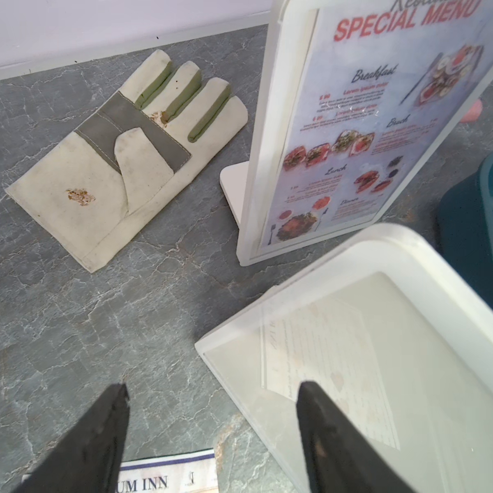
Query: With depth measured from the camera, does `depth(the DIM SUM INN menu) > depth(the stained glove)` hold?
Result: No
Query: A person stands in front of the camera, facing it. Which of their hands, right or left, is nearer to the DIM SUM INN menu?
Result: Left
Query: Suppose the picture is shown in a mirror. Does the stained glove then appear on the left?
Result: No
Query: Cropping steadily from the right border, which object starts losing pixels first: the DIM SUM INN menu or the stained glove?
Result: The DIM SUM INN menu
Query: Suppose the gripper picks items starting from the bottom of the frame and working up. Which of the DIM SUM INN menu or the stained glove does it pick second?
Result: The DIM SUM INN menu
